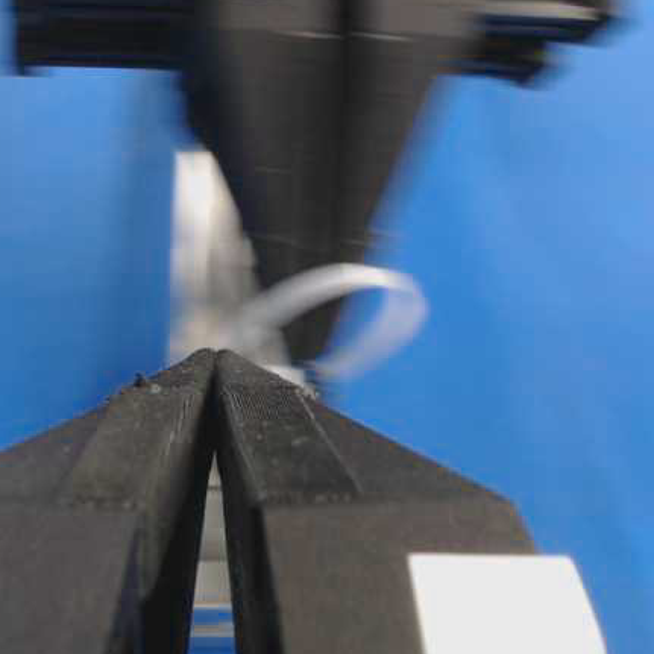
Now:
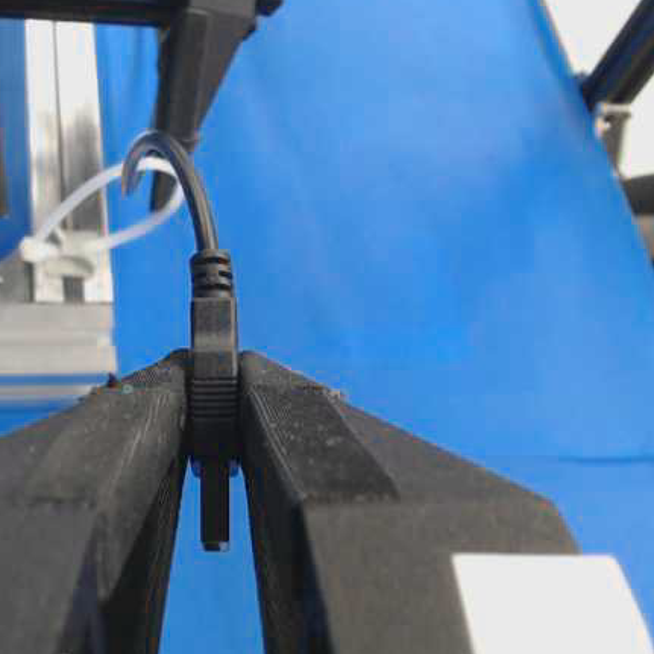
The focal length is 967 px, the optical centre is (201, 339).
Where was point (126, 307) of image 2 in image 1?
hidden
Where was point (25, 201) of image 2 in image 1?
[180, 311]
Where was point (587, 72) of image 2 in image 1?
out of view
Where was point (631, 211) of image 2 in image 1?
out of view
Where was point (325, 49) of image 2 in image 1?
[590, 104]
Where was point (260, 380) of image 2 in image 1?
on the gripper
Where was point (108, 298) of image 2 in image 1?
hidden
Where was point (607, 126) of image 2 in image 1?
out of view
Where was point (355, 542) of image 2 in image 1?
on the gripper
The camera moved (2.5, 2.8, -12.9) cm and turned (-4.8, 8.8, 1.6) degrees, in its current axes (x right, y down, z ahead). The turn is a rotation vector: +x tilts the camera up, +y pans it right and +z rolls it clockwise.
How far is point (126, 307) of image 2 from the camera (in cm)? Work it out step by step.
Same point in image 1: hidden, so can't triangulate
Depth: about 40.1 cm
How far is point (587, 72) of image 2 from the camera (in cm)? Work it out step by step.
Same point in image 1: out of view, so can't triangulate
Depth: about 53.8 cm
